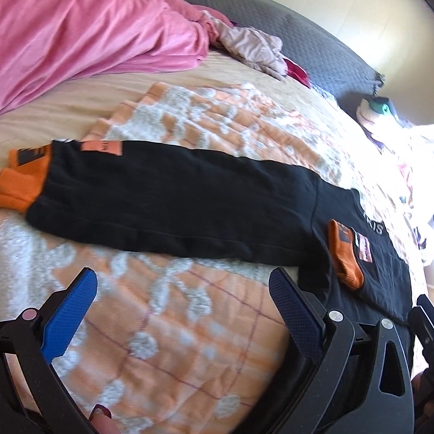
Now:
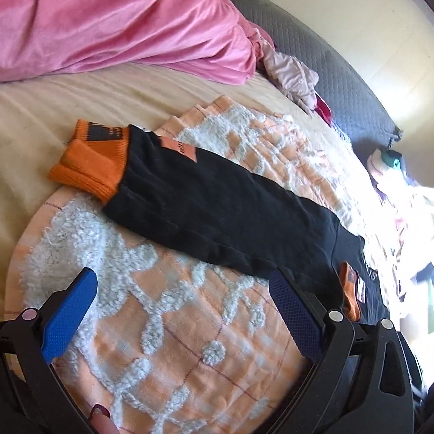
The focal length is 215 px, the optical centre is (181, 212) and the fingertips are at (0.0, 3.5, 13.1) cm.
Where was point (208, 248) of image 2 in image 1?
[124, 236]
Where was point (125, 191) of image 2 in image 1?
[40, 200]
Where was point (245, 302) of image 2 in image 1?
[178, 288]
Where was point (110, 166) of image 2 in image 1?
[31, 182]
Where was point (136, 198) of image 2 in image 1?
[50, 203]
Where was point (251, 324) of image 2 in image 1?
[191, 312]
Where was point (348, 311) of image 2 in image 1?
[343, 276]
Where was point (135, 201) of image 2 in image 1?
[47, 206]
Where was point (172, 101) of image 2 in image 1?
[106, 104]
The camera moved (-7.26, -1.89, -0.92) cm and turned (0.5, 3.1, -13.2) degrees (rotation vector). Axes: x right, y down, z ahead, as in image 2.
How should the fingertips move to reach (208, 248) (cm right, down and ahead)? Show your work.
In image 1: (124, 236)
Lens distortion: small
With the camera's turn undone = (124, 236) rotated by (-0.5, -3.1, 13.2) degrees = (107, 223)
Disparity in x = 107 − 208 = -101 px
Pixels from centre = 107 − 181 = -74 px
Depth = (focal length × move right − pixels from centre × move ahead) / disparity = (215 × (-7.26) − (-74) × (-0.92)) / (-101) = (-1560.9 − 68.08) / (-101) = -1628.98 / (-101) = 16.1 cm
Right of the camera = (x − centre x) × depth / focal length = (208 − 181) × 16.1 / 215 = 2.0 cm
Down from the camera = (y − centre y) × depth / focal length = (248 − 212) × 16.1 / 215 = 2.7 cm
From the fingertips = (right, down, depth) − fingertips = (2.0, 2.7, 16.1) − (0.0, 3.5, 13.1) = (2.0, -0.8, 3.0) cm
If I closed now, would that point be between the fingertips? no
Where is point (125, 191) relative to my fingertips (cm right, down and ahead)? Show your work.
In image 1: (40, 200)
Lens distortion: too large to triangulate
Depth by eye ≈ 14.4 cm
Right of the camera = (x − centre x) × depth / focal length = (125 − 181) × 14.4 / 215 = -3.8 cm
Down from the camera = (y − centre y) × depth / focal length = (191 − 212) × 14.4 / 215 = -1.4 cm
From the fingertips = (right, down, depth) − fingertips = (-3.8, -1.4, 14.4) − (0.0, 3.5, 13.1) = (-3.8, -4.9, 1.3) cm
If I closed now, would that point be between the fingertips? no
